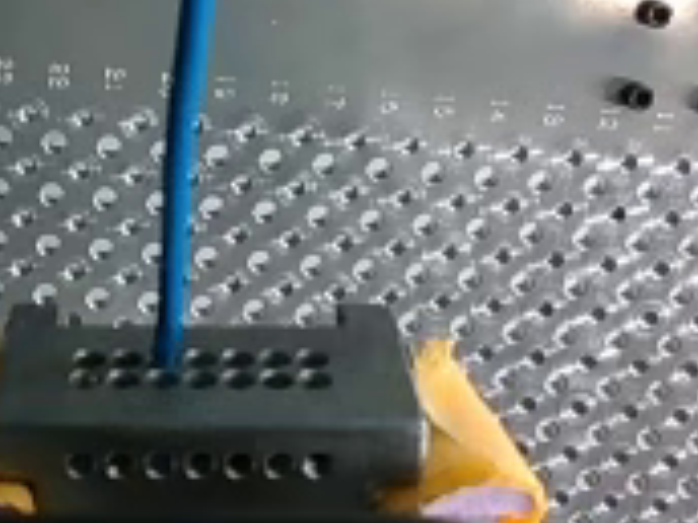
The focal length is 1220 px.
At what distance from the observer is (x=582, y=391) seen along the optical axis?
0.497m

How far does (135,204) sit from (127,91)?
0.043 m

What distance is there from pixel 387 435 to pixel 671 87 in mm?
373

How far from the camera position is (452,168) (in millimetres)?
458

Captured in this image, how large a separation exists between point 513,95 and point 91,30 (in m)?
0.154

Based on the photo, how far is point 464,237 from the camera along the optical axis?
46.8cm

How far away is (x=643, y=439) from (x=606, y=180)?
0.110 metres

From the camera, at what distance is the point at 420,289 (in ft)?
1.553

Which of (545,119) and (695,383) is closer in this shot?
(545,119)

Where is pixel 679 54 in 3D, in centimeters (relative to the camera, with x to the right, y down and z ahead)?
(11.7, -7.4, 45.5)

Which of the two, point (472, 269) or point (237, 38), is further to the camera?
point (472, 269)

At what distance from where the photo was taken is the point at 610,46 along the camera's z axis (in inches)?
17.74

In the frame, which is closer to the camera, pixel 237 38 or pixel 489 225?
pixel 237 38

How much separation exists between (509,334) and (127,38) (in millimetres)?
186

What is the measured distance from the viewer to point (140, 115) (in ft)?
1.437

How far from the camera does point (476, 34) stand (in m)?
0.442

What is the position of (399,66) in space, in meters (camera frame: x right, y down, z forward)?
(0.018, -0.070, 0.442)

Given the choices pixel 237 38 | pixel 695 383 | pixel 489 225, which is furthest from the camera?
pixel 695 383

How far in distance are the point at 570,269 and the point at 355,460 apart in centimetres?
37.6

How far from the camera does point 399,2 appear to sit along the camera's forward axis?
1.424 ft

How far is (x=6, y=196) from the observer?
0.439 meters

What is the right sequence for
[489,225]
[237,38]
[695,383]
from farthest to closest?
[695,383], [489,225], [237,38]

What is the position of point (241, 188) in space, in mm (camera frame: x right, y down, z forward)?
(-40, -27, 452)
